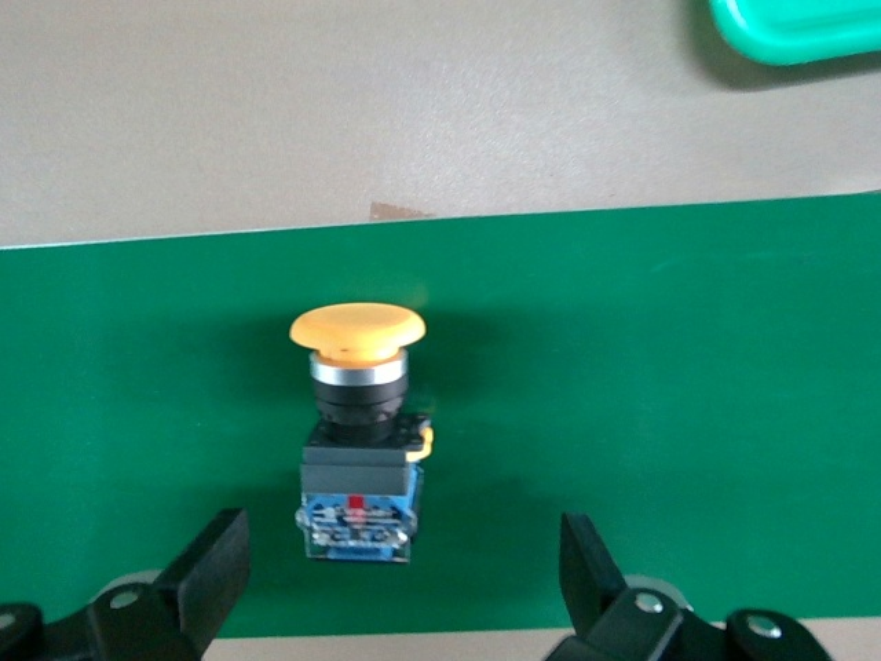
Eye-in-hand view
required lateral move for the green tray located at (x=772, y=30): right
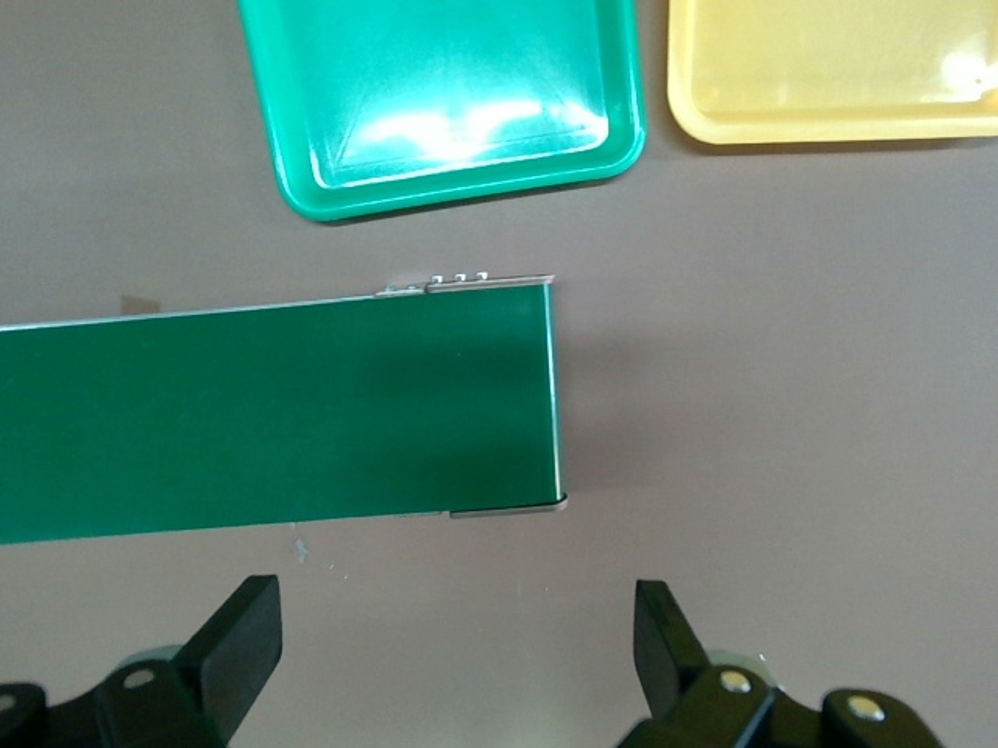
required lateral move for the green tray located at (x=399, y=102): left
